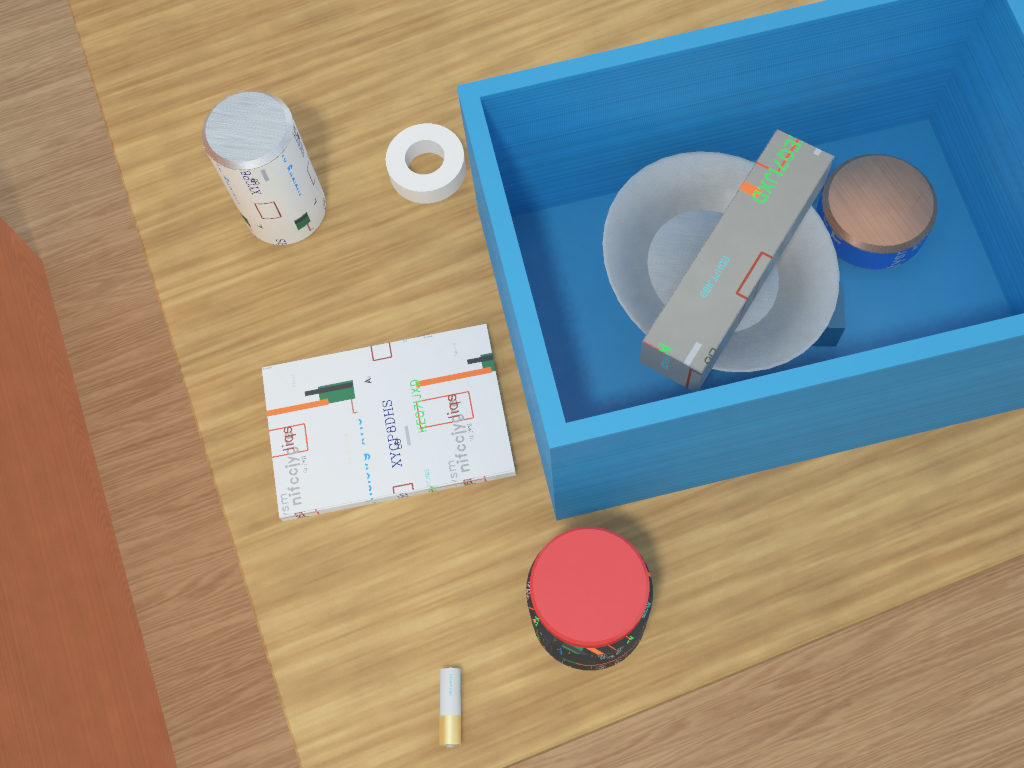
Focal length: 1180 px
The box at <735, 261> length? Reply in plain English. About 19.2 centimeters, I think.
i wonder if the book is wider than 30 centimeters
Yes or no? no
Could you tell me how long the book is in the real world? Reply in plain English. Roughly 17.1 centimeters.
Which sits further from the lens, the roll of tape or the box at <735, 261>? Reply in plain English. I'd go with the roll of tape.
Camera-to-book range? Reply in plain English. About 86.8 centimeters from the camera.
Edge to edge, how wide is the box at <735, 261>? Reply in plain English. Approximately 4.7 centimeters.
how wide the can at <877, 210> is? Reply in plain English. The can at <877, 210>: about 8.5 centimeters.
